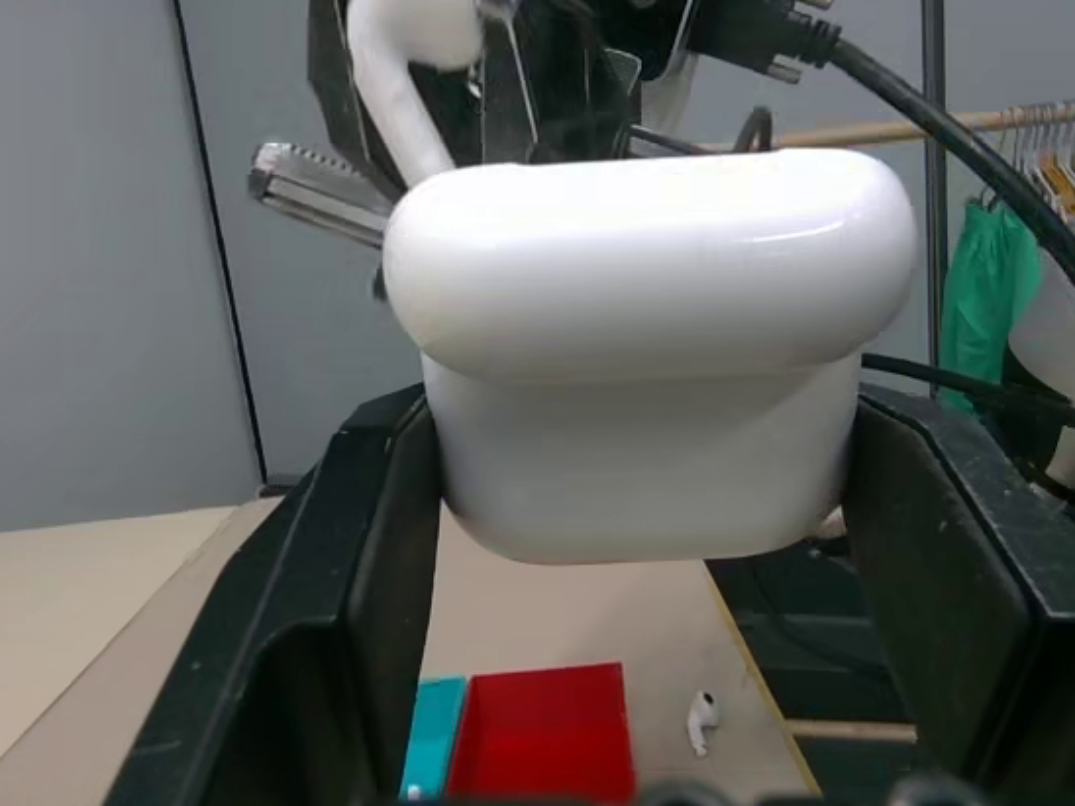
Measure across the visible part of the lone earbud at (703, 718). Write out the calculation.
Real size ≈ 2.8 cm
Edge pixels: (703, 691), (703, 757)
Apparent size = 757 - 691 = 66 px
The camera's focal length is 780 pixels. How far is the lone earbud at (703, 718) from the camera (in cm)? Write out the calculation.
Depth = focal length * real size / apparent size = 780 * 2.8 / 66 = 33.1 cm
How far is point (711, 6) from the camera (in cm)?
18.0
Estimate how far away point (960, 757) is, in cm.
6.6
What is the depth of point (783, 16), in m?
0.17
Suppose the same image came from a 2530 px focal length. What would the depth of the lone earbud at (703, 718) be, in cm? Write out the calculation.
Depth = focal length * real size / apparent size = 2530 * 2.8 / 66 = 107.3 cm
